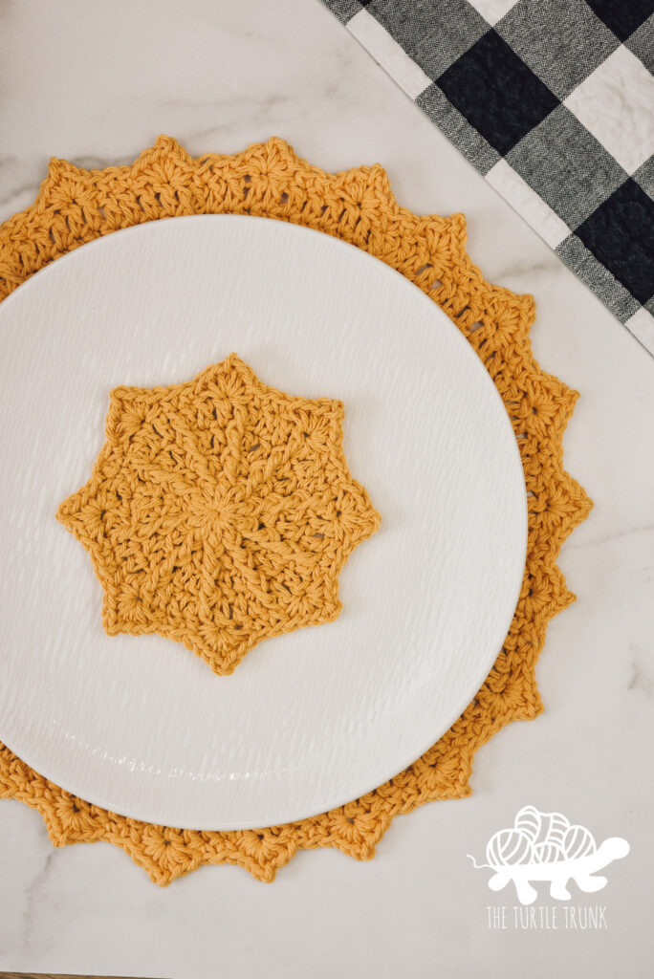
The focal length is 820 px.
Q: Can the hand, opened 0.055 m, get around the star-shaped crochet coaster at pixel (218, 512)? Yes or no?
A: no
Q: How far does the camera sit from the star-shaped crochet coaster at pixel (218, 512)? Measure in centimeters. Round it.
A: The depth of the star-shaped crochet coaster at pixel (218, 512) is 34 cm.
